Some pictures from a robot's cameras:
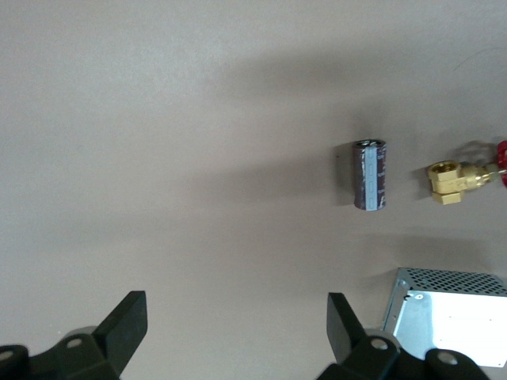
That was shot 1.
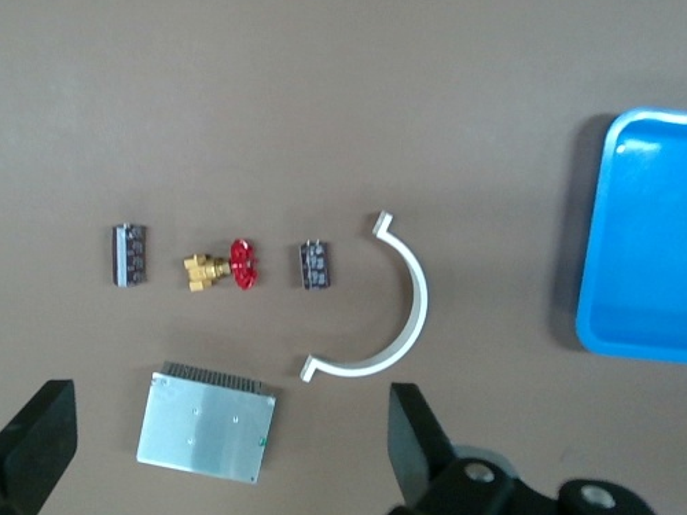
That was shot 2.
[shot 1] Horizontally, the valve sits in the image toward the right.
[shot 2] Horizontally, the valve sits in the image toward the left.
